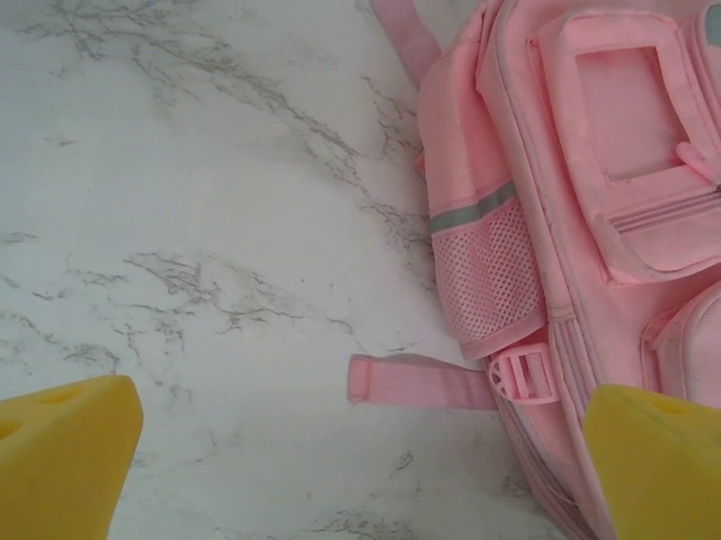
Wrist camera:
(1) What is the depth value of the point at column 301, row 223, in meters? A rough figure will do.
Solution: That's 0.26 m.
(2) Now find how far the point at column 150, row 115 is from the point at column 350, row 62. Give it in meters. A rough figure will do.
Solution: About 0.13 m apart.
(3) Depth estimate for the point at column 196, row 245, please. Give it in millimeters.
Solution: Estimated at 239 mm.
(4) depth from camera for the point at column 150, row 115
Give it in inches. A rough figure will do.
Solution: Roughly 9 in.
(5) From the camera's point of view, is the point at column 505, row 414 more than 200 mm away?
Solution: yes
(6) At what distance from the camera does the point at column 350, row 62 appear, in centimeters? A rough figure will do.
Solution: Approximately 29 cm.
